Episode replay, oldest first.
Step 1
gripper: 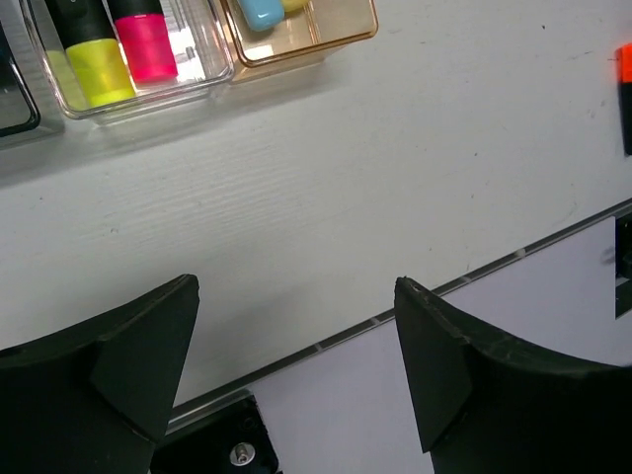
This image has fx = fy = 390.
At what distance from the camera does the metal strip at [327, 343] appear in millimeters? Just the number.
312
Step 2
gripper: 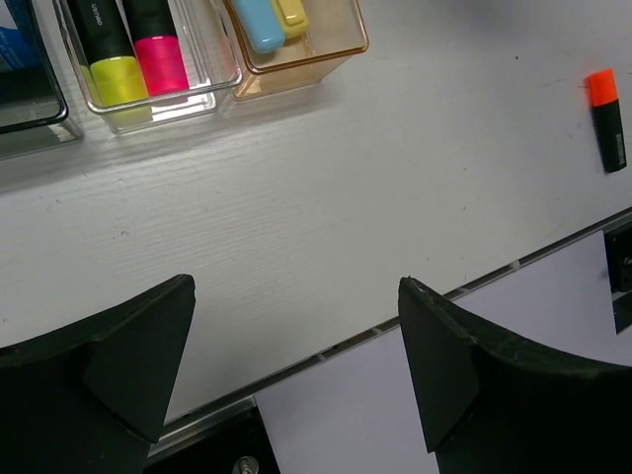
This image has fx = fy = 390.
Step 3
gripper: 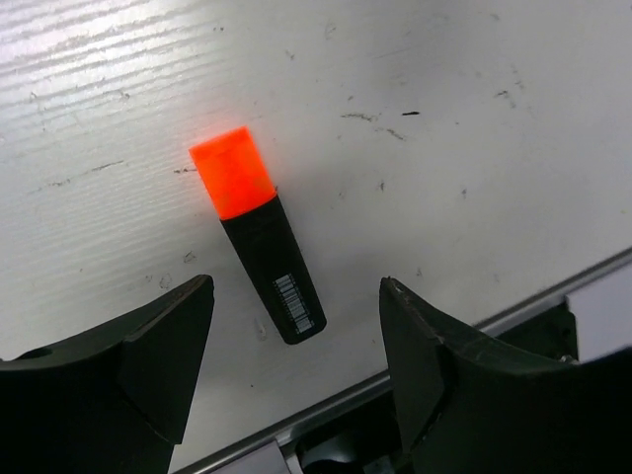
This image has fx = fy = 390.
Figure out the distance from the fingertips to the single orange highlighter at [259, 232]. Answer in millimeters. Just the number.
33
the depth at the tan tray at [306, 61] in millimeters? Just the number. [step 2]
224
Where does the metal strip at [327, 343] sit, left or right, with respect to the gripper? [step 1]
right
